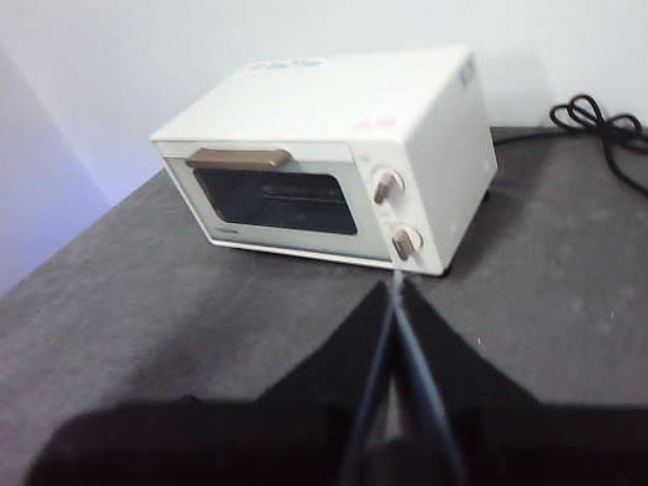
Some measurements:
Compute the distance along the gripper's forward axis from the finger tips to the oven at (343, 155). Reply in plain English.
Only counting the approach direction, the oven at (343, 155) is forward of the fingertip plane by 42.3 cm.

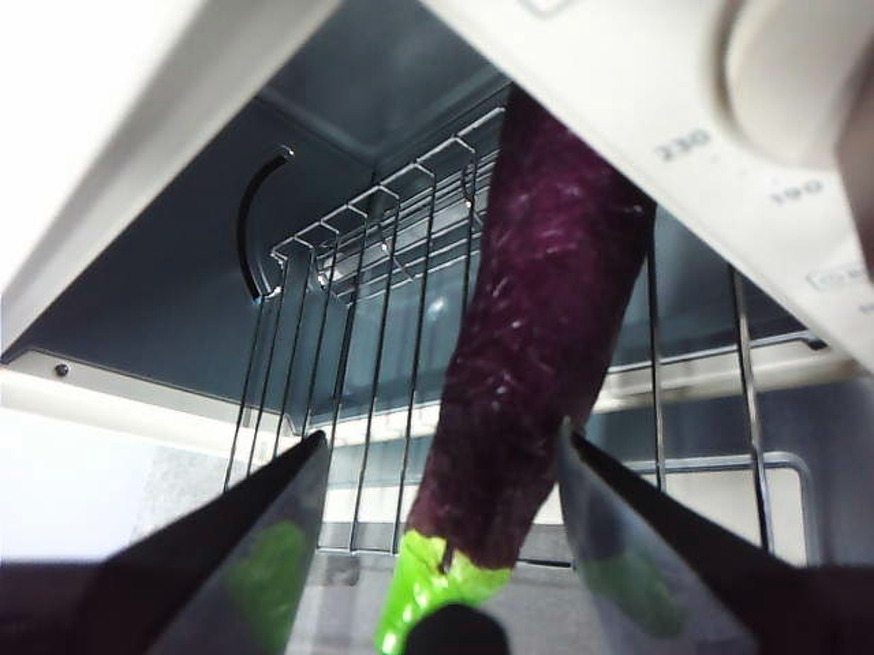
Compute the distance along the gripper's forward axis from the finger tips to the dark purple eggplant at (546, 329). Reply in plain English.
Only counting the approach direction, the dark purple eggplant at (546, 329) is forward of the fingertip plane by 0.5 cm.

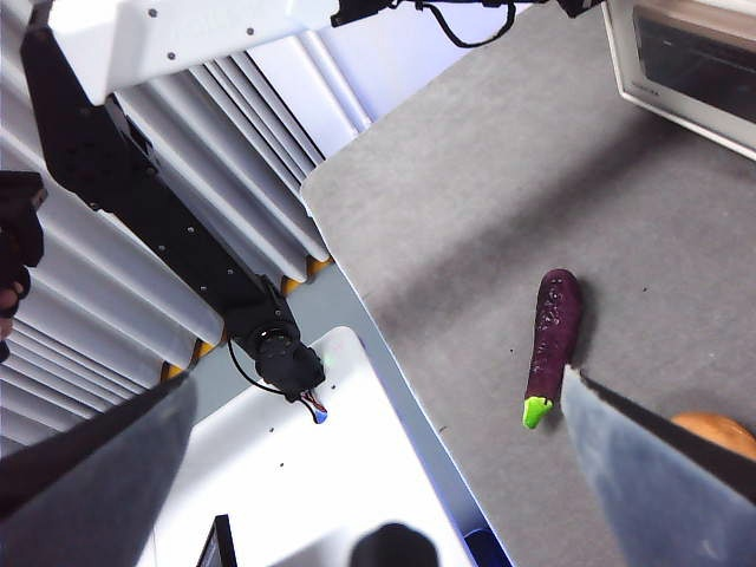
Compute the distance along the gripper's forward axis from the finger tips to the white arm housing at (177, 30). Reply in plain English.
Only counting the approach direction, the white arm housing at (177, 30) is forward of the fingertip plane by 28.1 cm.

